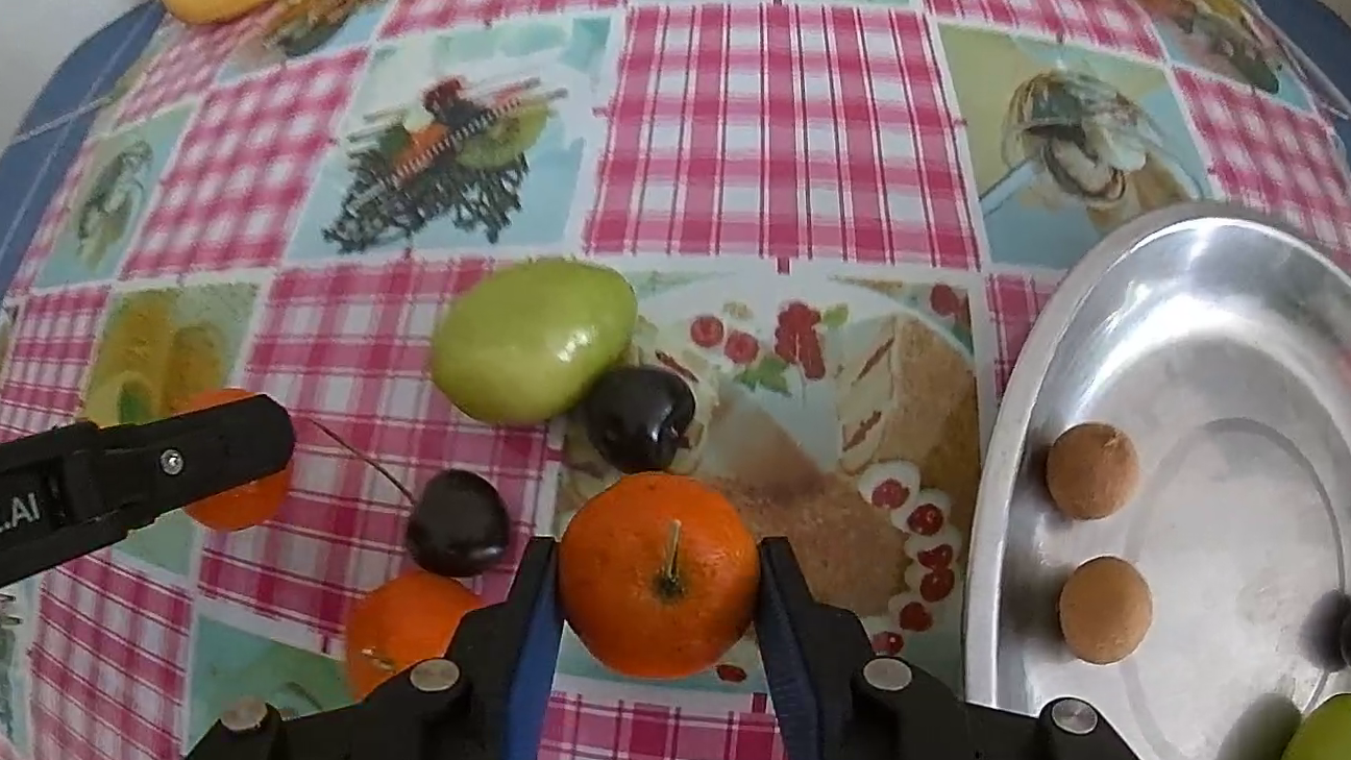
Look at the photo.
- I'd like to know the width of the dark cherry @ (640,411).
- 26 mm
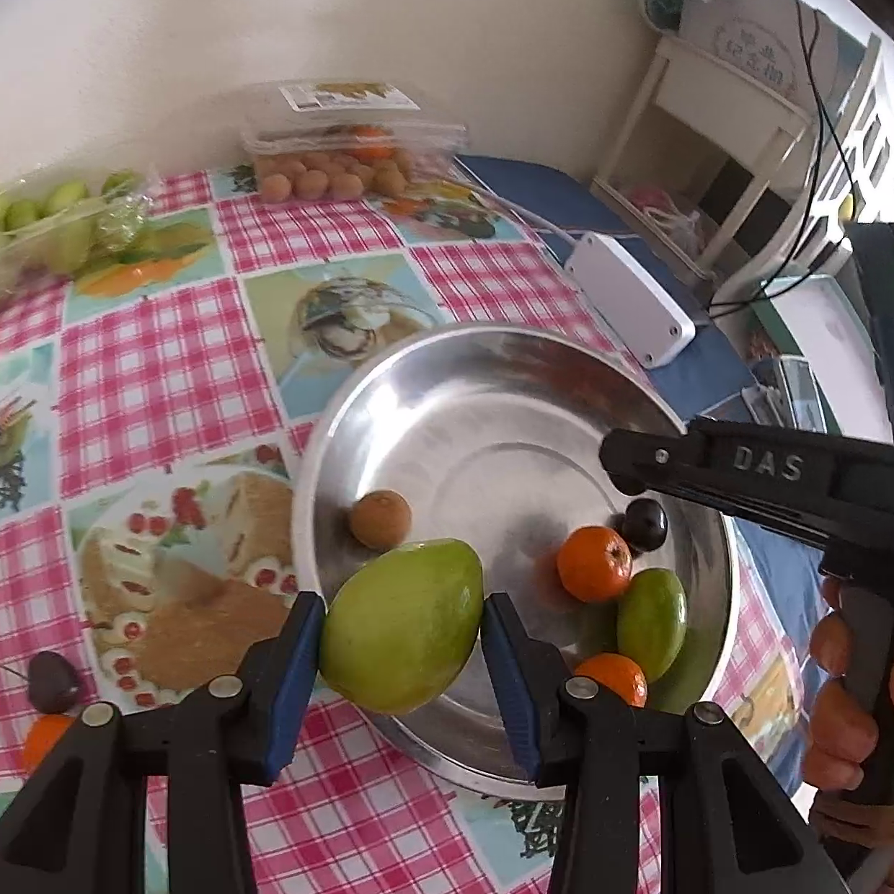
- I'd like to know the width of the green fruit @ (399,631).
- 38 mm
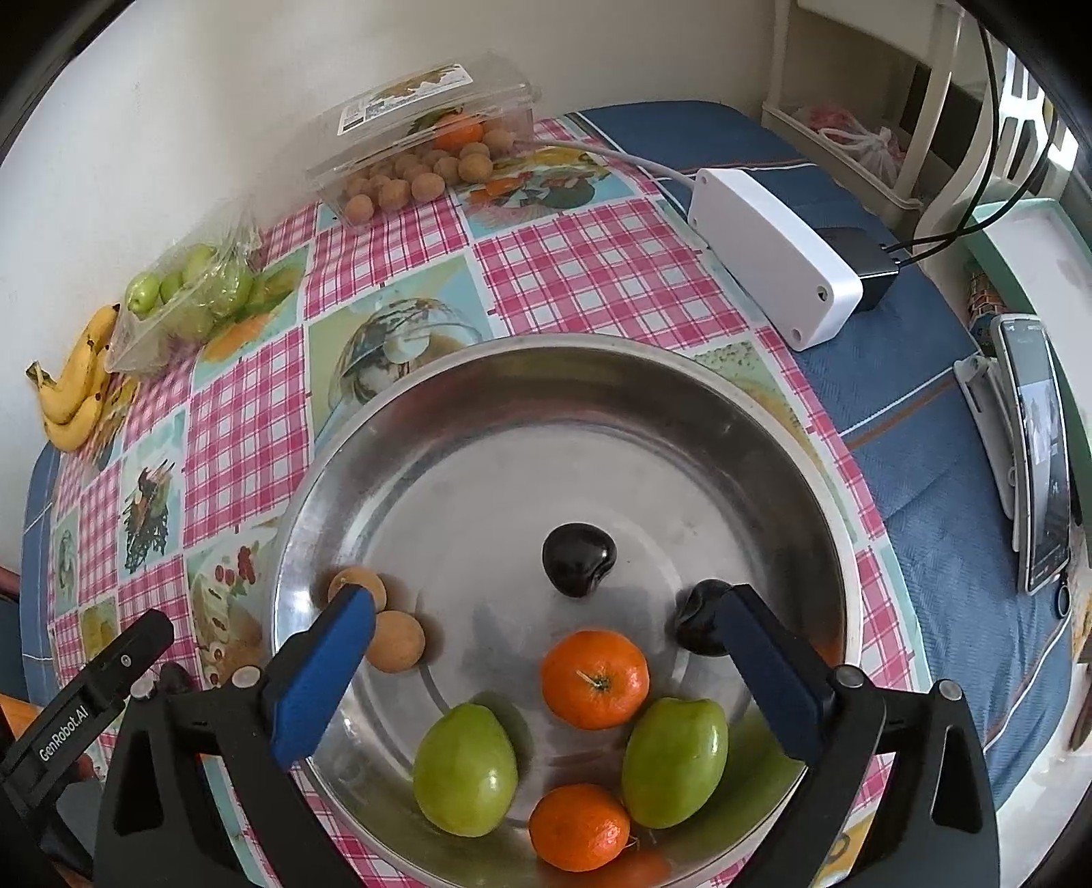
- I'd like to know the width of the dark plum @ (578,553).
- 26 mm
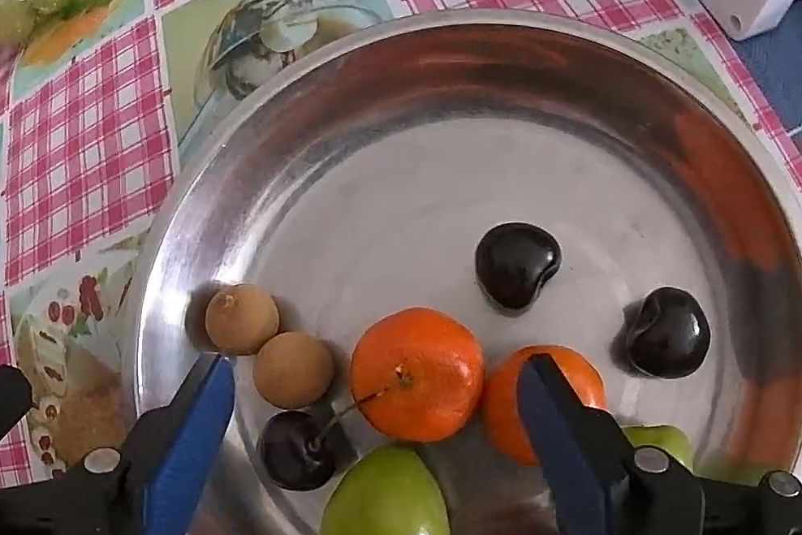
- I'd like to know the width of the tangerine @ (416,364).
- 38 mm
